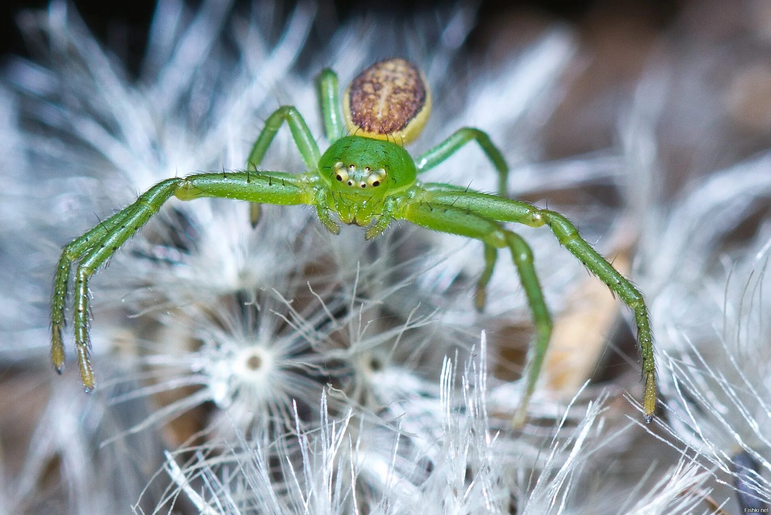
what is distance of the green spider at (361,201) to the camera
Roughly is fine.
The depth is 0.03 m.
